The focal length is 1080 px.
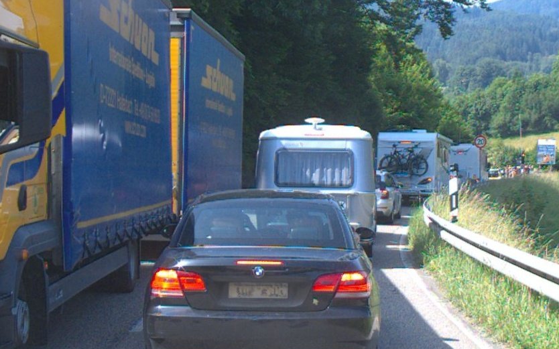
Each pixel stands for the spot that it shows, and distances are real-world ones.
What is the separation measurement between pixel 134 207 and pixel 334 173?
17.4 feet

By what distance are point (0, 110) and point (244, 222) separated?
2.12 m

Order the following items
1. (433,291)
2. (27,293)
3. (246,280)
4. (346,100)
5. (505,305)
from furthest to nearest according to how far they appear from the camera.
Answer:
1. (346,100)
2. (433,291)
3. (505,305)
4. (27,293)
5. (246,280)

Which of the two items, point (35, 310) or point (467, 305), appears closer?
point (35, 310)

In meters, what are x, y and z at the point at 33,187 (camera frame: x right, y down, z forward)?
(-1.94, 0.10, 8.54)

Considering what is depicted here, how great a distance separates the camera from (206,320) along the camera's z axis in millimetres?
7373

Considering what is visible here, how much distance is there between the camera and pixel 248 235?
9.07 m

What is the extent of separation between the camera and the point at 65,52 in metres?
9.56

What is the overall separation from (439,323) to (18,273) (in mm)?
4515

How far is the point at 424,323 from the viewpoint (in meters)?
11.0

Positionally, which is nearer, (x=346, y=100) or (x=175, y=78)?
(x=175, y=78)

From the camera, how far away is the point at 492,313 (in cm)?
1085

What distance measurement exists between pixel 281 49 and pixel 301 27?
85.1 inches

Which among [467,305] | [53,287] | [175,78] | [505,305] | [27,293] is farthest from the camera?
[175,78]

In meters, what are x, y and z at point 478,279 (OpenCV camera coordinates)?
(2.33, 1.17, 12.64)

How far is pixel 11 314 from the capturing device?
8162mm

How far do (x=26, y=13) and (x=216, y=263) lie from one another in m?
3.09

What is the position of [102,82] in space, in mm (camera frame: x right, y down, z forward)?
(-1746, -864, 10730)

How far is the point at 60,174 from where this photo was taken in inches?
376

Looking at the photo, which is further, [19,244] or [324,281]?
[19,244]

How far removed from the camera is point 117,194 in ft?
38.1

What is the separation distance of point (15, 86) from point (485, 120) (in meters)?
42.8

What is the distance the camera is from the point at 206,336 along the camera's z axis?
289 inches
